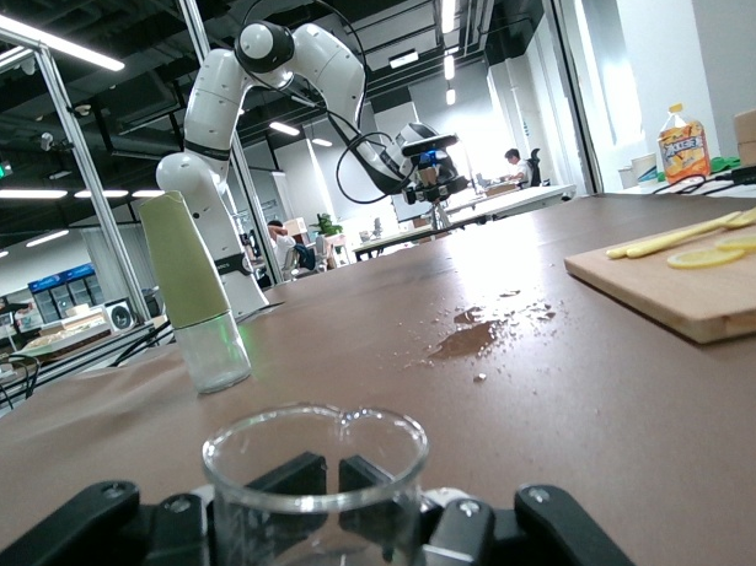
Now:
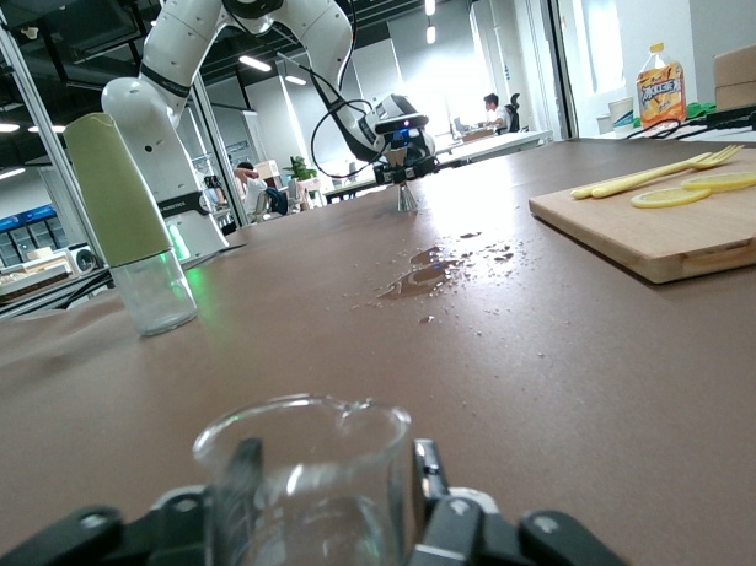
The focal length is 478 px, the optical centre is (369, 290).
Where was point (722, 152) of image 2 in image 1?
[752, 212]
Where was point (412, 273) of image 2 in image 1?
[458, 332]
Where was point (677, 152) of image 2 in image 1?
[707, 210]
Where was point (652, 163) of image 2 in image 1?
[682, 222]
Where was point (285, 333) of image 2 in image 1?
[343, 391]
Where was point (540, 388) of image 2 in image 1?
[601, 444]
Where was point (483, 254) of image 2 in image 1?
[525, 313]
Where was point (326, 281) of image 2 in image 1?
[373, 340]
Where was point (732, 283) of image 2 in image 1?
out of view
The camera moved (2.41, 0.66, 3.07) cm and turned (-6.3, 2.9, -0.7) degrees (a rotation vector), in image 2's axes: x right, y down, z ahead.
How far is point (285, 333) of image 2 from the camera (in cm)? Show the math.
Match in image 1: (343, 391)
Lens distortion: small
With the camera's turn undone = (343, 391) rotated by (6.3, -2.9, 0.7) degrees = (318, 337)
Parallax in x = 318 - 285 = 33 px
Pixels from centre = 318 - 369 = -51 px
Depth = (focal length * move right - pixels from centre * move ahead) / parallax = (478 * 2.41 - (-51) * 3.07) / 33 = (1151.98 - (-156.57)) / 33 = 1308.55 / 33 = 39.7 cm
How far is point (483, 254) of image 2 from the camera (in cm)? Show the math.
Match in image 1: (525, 313)
Lens distortion: small
With the camera's turn undone = (525, 313) rotated by (6.3, -2.9, 0.7) degrees = (499, 262)
Parallax in x = 499 - 483 = 16 px
Pixels from centre = 499 - 369 = 130 px
Depth = (focal length * move right - pixels from centre * move ahead) / parallax = (478 * 2.41 - 130 * 3.07) / 16 = (1151.98 - 399.1) / 16 = 752.88 / 16 = 47.1 cm
